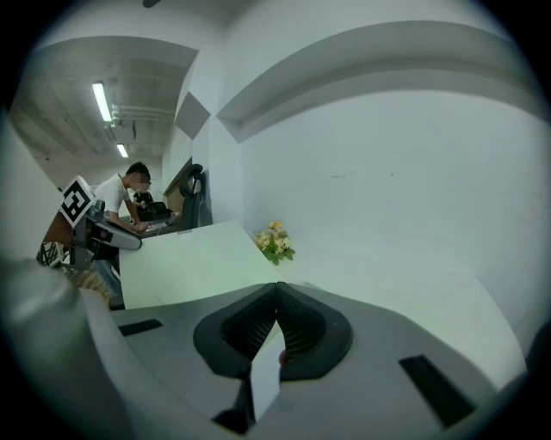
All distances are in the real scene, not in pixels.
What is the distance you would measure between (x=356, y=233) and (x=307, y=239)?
19.4 cm

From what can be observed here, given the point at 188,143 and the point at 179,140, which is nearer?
the point at 188,143

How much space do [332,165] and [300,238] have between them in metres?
0.31

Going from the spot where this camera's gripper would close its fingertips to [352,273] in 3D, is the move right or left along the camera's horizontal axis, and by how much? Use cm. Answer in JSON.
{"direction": "right", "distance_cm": 26.2}

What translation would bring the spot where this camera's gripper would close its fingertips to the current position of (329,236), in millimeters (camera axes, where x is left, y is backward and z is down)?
(-204, -353, 9)

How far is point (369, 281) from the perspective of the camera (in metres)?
0.34

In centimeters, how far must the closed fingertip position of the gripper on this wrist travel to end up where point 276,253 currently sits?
34.9

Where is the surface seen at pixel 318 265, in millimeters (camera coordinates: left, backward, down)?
(-142, -407, 153)

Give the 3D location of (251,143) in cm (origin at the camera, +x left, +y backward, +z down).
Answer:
(13.3, -65.3, -42.5)

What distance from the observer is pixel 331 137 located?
0.39m

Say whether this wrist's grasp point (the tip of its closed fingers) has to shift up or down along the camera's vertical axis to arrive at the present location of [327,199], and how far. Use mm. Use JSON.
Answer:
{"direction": "up", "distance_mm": 125}

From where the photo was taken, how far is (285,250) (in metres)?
0.47

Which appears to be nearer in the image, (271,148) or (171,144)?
(271,148)

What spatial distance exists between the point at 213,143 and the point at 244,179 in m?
0.27

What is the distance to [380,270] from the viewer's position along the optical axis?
34.4cm

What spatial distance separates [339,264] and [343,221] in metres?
0.16

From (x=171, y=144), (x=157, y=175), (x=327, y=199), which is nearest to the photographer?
(x=327, y=199)

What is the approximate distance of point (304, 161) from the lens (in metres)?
0.47

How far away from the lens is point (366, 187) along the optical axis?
0.35m

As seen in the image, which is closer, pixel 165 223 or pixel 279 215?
pixel 279 215

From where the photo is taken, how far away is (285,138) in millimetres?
512

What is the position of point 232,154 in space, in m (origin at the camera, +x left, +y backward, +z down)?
(0.262, -0.708, -0.393)

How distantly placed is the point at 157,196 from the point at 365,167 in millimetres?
5514

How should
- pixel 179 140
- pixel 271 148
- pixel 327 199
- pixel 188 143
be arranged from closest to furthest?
pixel 327 199 → pixel 271 148 → pixel 188 143 → pixel 179 140

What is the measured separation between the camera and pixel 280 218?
604mm

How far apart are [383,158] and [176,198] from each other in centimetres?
355.3

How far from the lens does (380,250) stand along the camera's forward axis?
0.34 meters
